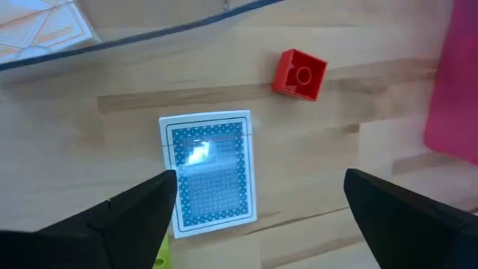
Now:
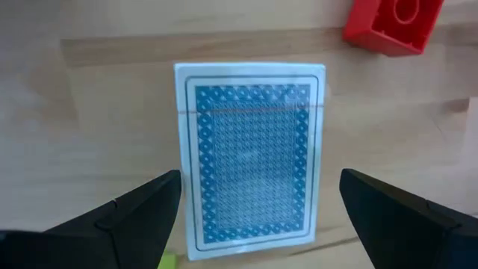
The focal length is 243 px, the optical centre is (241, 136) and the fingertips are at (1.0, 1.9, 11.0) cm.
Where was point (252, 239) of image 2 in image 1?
[215, 221]
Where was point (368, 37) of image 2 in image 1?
[284, 92]
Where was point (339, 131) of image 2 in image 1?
[271, 147]
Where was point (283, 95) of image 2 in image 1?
[225, 130]
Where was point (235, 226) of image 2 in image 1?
[203, 214]
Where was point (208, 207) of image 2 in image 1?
[185, 202]
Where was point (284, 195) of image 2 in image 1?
[233, 191]
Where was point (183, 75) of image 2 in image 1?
[164, 123]
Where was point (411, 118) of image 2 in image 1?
[320, 137]
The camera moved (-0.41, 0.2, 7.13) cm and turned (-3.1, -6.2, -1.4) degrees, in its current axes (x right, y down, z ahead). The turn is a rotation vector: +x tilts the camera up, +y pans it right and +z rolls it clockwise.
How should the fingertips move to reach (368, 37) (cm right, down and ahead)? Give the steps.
In image 1: (284, 92)
Lens distortion: small
With the camera's turn undone = (284, 92) rotated by (3.1, 6.2, 1.4) degrees = (314, 78)
Disparity in x = 314 − 368 = -54 px
Pixels from centre = 314 − 241 = 73 px
Depth = (focal length × move right − pixels from centre × move ahead) ÷ disparity = (243 × (-0.41) − 73 × 7.13) ÷ (-54) = (-99.63 − 520.49) ÷ (-54) = -620.12 ÷ (-54) = 11.5 cm
Right of the camera = (x − centre x) × depth ÷ focal length = (368 − 241) × 11.5 ÷ 243 = 6.0 cm
Down from the camera = (y − centre y) × depth ÷ focal length = (37 − 136) × 11.5 ÷ 243 = -4.7 cm
From the fingertips = (right, down, depth) − fingertips = (6.0, -4.7, 11.5) − (1.0, 1.9, 11.0) = (5.0, -6.6, 0.5) cm
If I closed now, would that point be between the fingertips? no
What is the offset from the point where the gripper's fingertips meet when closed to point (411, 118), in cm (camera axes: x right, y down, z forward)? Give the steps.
In image 1: (320, 137)
Lens distortion: small
With the camera's turn undone = (320, 137) rotated by (3.1, 6.2, 1.4) degrees = (350, 126)
Disparity in x = 350 − 411 = -61 px
Pixels from centre = 350 − 241 = 109 px
Depth = (focal length × move right − pixels from centre × move ahead) ÷ disparity = (243 × (-0.41) − 109 × 7.13) ÷ (-61) = (-99.63 − 777.17) ÷ (-61) = -876.8 ÷ (-61) = 14.4 cm
Right of the camera = (x − centre x) × depth ÷ focal length = (411 − 241) × 14.4 ÷ 243 = 10.1 cm
Down from the camera = (y − centre y) × depth ÷ focal length = (118 − 136) × 14.4 ÷ 243 = -1.1 cm
From the fingertips = (right, down, depth) − fingertips = (10.1, -1.1, 14.4) − (1.0, 1.9, 11.0) = (9.1, -3.0, 3.4) cm
If I closed now, would that point be between the fingertips? no
